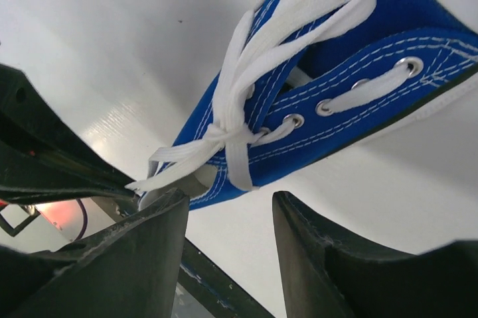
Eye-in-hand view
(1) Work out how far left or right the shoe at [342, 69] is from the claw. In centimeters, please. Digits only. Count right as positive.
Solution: 4.5
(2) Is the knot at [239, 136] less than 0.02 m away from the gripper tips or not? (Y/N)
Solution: N
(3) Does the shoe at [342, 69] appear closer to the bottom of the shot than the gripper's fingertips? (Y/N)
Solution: N
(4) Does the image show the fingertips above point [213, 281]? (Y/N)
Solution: Y
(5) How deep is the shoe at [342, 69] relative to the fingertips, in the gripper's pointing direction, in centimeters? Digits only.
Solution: 1.6
